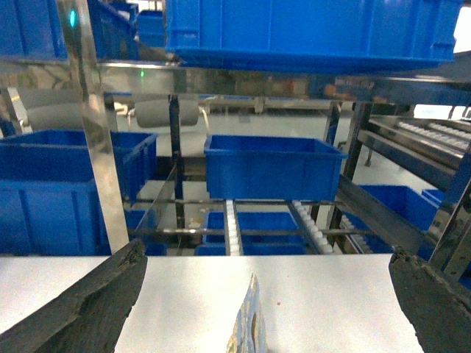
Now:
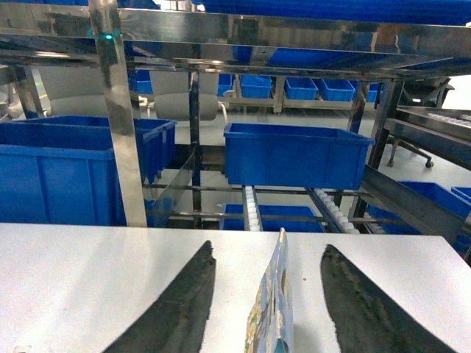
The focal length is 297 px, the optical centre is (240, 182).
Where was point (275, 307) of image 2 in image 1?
[247, 349]
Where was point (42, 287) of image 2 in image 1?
hidden
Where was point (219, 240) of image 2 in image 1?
[200, 267]
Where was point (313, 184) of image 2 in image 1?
[291, 197]
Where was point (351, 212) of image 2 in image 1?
[328, 220]
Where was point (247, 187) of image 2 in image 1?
[228, 202]
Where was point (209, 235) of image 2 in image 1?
[190, 262]
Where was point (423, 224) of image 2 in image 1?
[390, 236]
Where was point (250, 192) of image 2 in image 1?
[231, 207]
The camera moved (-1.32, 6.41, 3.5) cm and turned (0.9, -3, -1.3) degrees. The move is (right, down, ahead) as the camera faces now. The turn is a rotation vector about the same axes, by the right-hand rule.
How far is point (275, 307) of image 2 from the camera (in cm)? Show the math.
Same point in image 1: (247, 349)
Lens distortion: small
Corrected for the turn = (247, 349) rotated by (-0.9, 3, 1.3) degrees = (259, 356)
Disparity in y = 356 - 307 = 49 px
Pixels from centre = 356 - 182 = 174 px
Depth = (focal length · move down - pixels from centre · move ahead) / disparity = (297 · 6.41 - 174 · 3.5) / 49 = (1903.77 - 609) / 49 = 1294.77 / 49 = 26.4 cm
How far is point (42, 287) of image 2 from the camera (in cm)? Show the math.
Same point in image 1: hidden, so can't triangulate
Estimated depth ≈ 41.9 cm
